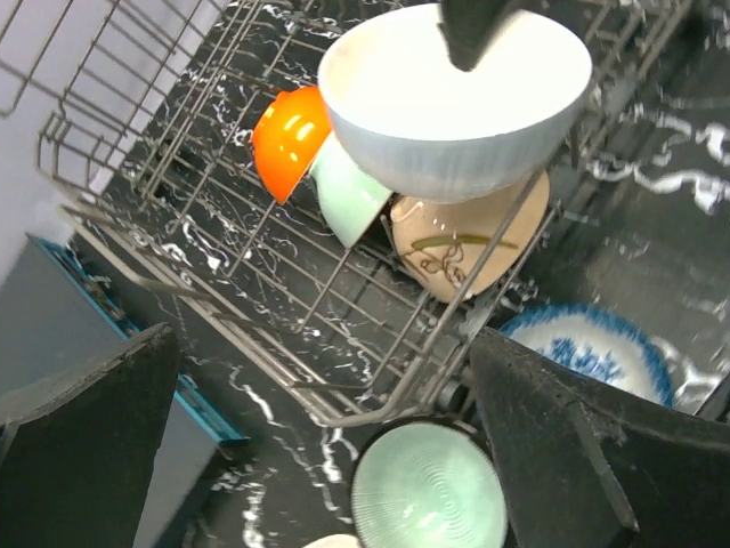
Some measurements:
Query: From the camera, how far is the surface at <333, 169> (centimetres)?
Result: 37.9 cm
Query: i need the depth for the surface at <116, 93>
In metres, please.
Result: 0.623 m
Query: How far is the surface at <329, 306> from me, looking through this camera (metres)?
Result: 0.496 m
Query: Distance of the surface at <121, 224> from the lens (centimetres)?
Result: 64.1 cm
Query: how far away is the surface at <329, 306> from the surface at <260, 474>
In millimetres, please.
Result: 178 mm
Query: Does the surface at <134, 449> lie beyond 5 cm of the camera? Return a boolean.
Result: True
